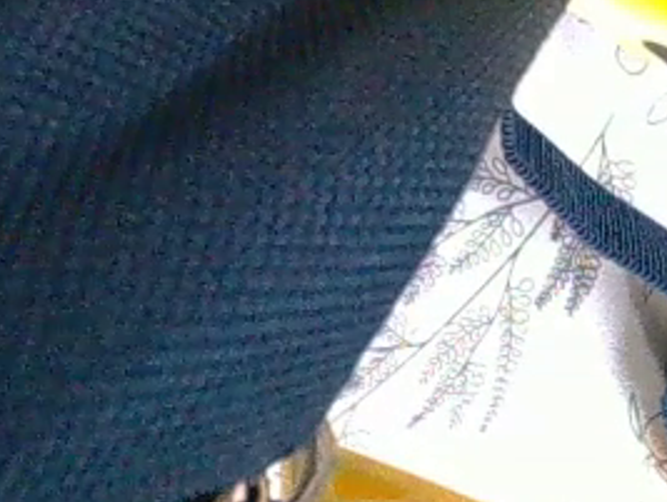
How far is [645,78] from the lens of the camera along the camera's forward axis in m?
0.20

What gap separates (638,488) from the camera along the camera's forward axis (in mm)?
185

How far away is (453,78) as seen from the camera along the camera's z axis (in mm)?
65

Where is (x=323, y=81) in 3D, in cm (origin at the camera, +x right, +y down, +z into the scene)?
(-0.1, -1.1, 6.2)

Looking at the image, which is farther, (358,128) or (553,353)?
(553,353)

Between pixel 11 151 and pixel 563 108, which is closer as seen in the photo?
pixel 11 151

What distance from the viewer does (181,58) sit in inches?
2.39

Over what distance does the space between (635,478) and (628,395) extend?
14mm

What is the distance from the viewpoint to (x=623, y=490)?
7.22 inches

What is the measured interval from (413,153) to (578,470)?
0.13m

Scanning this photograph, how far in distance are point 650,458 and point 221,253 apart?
150 mm

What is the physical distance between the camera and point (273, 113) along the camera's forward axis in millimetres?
60

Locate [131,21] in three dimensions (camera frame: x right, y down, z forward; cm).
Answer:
(-1.3, -1.4, 5.9)

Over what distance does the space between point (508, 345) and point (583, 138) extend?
0.04 m

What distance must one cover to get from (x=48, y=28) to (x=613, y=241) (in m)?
0.15

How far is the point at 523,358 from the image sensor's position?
17.7 cm

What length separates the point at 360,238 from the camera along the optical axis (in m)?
0.06

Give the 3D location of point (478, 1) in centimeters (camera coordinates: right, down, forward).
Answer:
(1.0, -1.8, 6.8)

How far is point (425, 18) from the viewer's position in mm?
67

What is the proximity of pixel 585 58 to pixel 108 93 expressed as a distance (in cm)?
15.0
